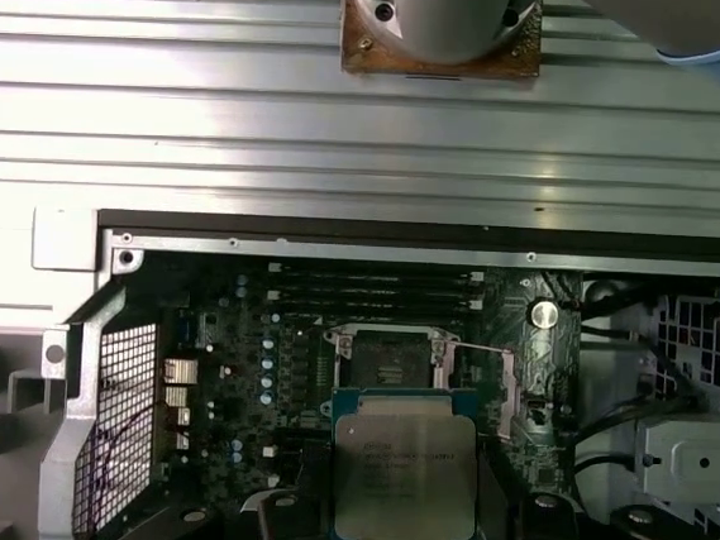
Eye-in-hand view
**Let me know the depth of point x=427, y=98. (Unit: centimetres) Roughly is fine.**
40

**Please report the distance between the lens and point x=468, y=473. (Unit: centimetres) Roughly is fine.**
15

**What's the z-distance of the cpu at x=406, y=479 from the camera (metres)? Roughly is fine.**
0.15

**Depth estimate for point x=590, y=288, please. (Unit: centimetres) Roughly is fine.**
39

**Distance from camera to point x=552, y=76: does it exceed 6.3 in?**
yes

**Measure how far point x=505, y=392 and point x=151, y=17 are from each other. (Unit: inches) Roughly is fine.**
16

